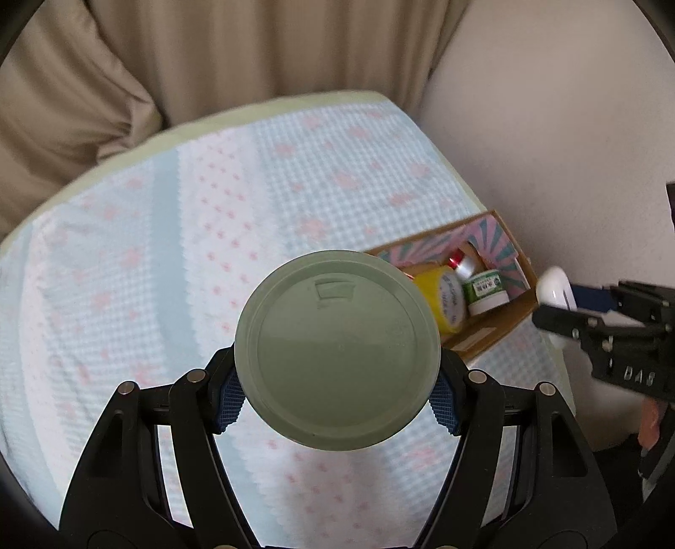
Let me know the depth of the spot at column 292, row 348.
0.082 m
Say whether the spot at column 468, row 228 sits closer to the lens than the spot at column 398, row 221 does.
Yes
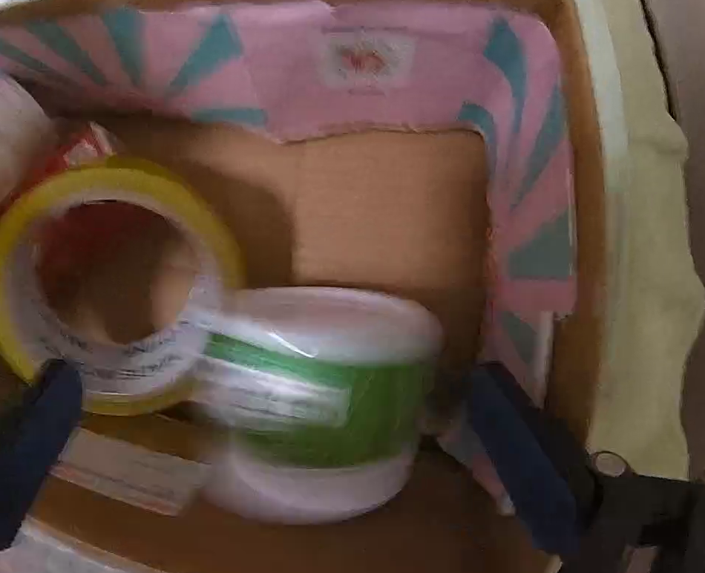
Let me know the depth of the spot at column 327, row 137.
0.184 m
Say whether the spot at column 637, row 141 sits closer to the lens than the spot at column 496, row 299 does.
No
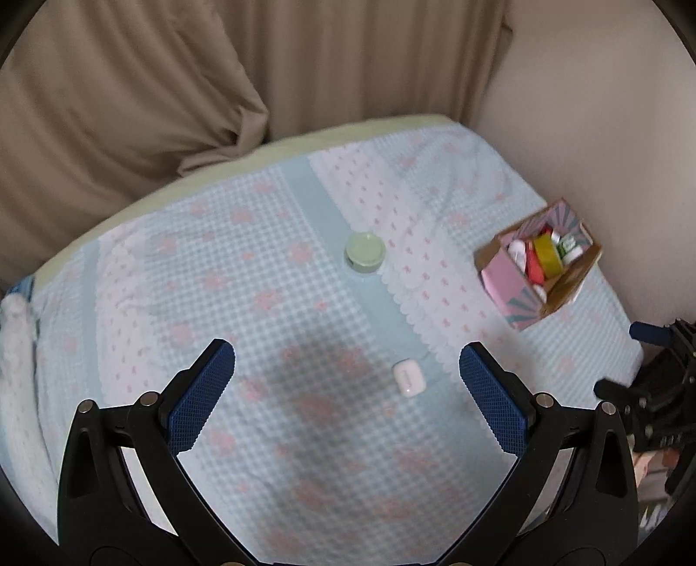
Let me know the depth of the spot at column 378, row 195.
0.605 m
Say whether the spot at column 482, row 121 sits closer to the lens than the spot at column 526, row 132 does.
No
